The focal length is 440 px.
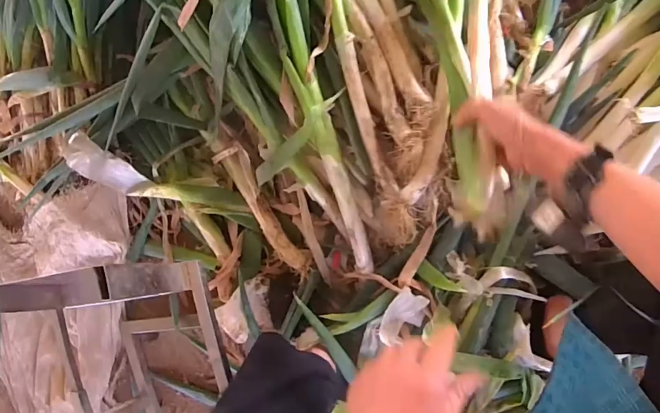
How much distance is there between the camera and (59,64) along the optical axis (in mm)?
718

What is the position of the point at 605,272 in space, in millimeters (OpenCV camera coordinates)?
(429, 121, 594)

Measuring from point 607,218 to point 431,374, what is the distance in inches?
8.16

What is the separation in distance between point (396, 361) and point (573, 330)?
34.5 centimetres

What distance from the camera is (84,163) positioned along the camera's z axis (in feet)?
2.346

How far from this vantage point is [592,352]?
0.449 m

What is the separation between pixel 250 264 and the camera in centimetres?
74.5

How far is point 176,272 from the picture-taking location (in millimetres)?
589

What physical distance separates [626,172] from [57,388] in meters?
1.149

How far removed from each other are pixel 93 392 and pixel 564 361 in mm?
844

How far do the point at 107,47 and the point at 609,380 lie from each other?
102.7cm

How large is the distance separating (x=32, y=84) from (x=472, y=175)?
86.8cm

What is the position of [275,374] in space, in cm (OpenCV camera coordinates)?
(-7.4, 21.7, 53.5)

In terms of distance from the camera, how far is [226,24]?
1.726ft

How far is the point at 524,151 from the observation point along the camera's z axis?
0.407m

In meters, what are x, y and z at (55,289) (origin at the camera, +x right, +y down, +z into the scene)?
(-0.486, 0.164, 0.659)

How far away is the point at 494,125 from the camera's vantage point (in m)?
0.429

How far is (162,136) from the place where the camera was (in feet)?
2.679
